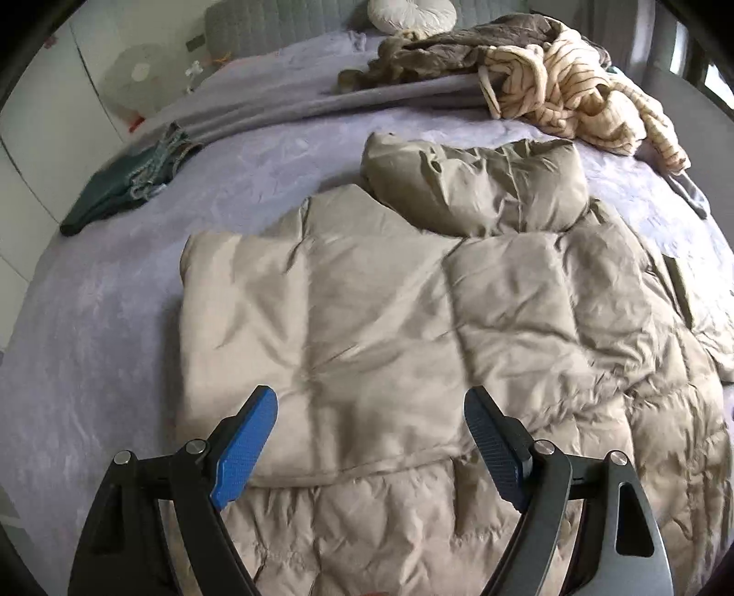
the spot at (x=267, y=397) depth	10.6 cm
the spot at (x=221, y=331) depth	18.1 cm
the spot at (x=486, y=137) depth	36.0 cm
